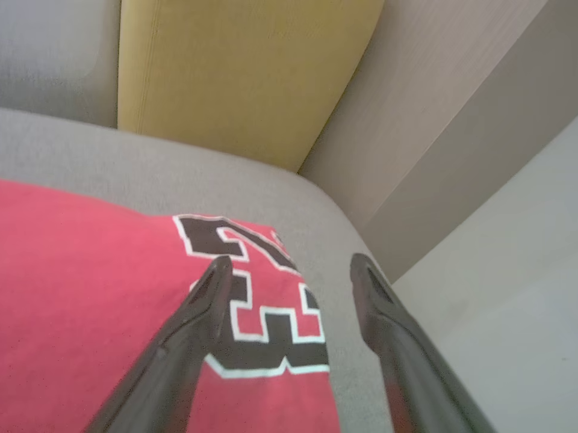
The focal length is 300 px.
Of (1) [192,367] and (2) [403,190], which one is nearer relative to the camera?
(1) [192,367]

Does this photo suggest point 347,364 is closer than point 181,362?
No

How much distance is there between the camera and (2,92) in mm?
362

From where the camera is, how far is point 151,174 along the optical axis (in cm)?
27.3

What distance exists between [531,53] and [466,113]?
0.09 metres

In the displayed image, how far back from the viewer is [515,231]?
52.0cm

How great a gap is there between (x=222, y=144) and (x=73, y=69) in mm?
231

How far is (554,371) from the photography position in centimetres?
45.2

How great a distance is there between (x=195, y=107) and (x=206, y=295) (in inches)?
15.06

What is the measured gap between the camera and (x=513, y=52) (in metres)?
0.33

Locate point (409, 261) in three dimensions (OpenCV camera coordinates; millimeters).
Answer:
(263, 98, 642)

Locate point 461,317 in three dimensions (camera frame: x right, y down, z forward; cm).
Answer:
(34.5, 20.2, 57.7)

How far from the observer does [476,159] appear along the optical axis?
1.469ft

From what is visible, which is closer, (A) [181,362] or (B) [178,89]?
(A) [181,362]

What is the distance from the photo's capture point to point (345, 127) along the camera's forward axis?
1.629 feet

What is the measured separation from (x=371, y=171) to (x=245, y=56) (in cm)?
23.4

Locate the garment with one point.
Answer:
(51, 288)

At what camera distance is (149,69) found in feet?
1.25
